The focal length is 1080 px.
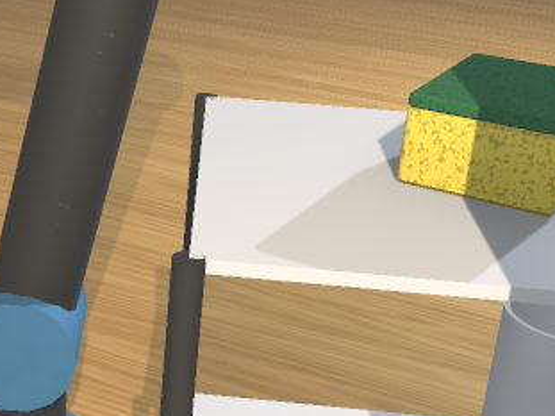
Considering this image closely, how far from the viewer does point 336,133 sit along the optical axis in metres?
0.535

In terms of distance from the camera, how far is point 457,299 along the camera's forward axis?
1.269 m

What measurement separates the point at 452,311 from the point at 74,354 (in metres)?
0.581

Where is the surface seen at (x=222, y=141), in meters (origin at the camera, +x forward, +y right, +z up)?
(0.504, -0.026, 0.031)

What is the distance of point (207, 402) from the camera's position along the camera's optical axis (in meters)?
0.635

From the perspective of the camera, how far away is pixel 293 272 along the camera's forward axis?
0.379 m

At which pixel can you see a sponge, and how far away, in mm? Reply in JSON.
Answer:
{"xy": [504, 131], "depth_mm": 448}

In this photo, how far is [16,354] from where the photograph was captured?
76.1 centimetres

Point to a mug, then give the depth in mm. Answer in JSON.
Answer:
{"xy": [541, 393], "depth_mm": 564}

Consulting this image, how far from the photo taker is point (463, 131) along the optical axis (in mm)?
455

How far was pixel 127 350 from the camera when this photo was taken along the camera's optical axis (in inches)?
41.87

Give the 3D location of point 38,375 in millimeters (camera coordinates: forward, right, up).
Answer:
(768, -173, -122)

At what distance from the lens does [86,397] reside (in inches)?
38.34
